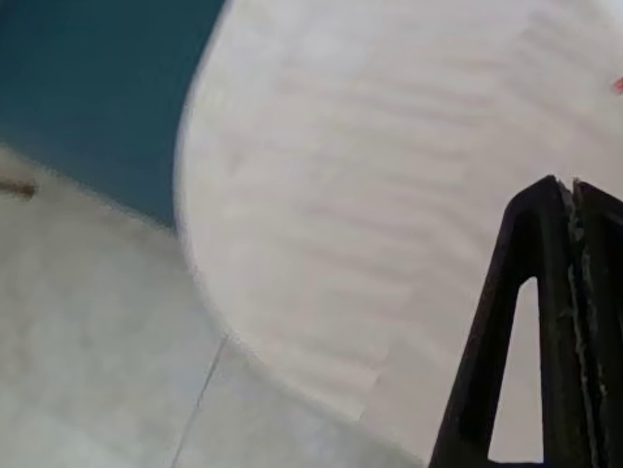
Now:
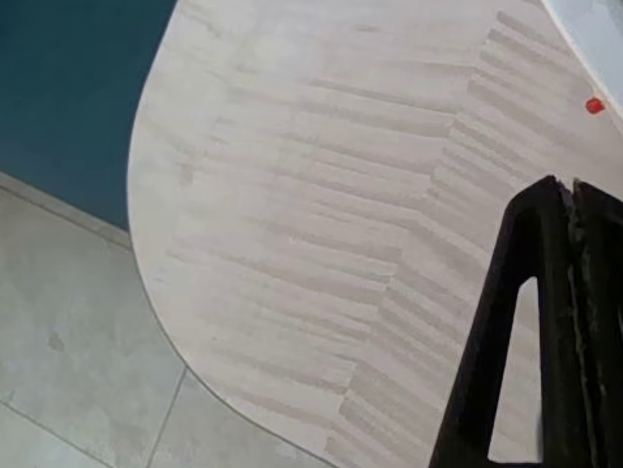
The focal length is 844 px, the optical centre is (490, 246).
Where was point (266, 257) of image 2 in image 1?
[308, 239]
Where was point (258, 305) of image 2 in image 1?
[300, 285]
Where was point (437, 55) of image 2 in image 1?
[474, 51]
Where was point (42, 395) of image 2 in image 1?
[72, 392]
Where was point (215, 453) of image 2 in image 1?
[240, 451]
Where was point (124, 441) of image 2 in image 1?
[151, 438]
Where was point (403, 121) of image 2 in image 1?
[440, 113]
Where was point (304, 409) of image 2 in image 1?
[341, 383]
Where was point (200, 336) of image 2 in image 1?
[244, 314]
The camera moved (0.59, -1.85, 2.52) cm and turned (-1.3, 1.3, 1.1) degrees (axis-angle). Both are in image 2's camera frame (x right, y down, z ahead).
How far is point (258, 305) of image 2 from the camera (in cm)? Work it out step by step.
Same point in image 1: (300, 285)
Lens distortion: small
With the camera's turn undone = (300, 285) rotated by (1.3, -1.3, -1.1) degrees = (281, 270)
Disparity in y = 270 - 305 = -35 px
Pixels from centre = 270 - 246 = 24 px
Depth = (focal length * move down - pixels from centre * move ahead) / disparity = (844 * (-1.85) - 24 * 2.52) / (-35) = (-1561.4 - 60.48) / (-35) = -1621.88 / (-35) = 46.3 cm
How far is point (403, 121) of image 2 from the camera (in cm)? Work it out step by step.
Same point in image 1: (440, 113)
Lens distortion: small
With the camera's turn undone = (440, 113) rotated by (1.3, -1.3, -1.1) degrees = (418, 94)
Disparity in y = 94 - 121 = -27 px
Pixels from centre = 94 - 246 = -152 px
Depth = (focal length * move down - pixels from centre * move ahead) / disparity = (844 * (-1.85) - (-152) * 2.52) / (-27) = (-1561.4 - (-383.04)) / (-27) = -1178.36 / (-27) = 43.6 cm
